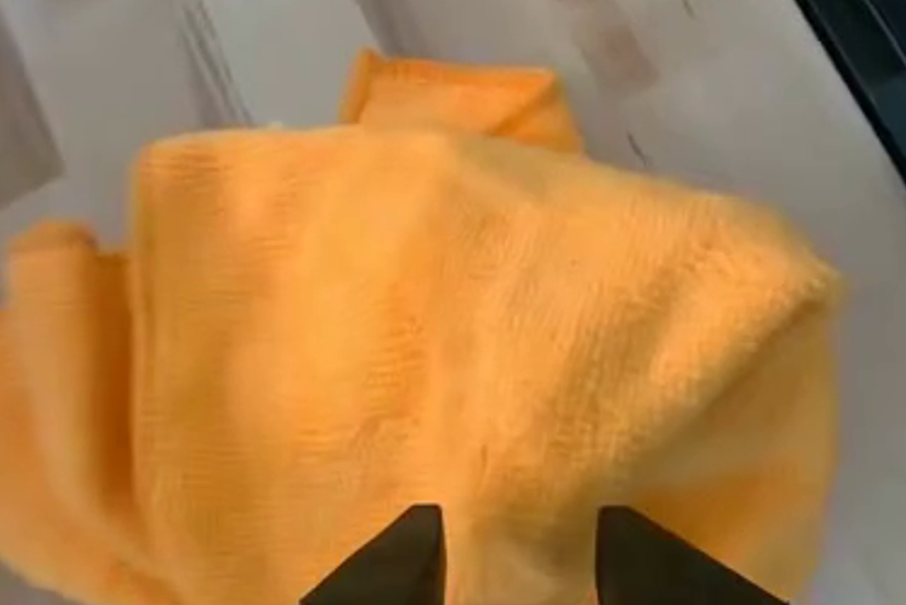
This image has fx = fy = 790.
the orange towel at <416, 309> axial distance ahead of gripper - 0.038 m
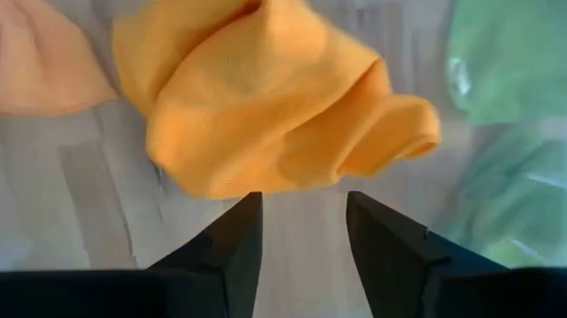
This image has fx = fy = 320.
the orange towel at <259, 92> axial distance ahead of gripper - 0.089 m
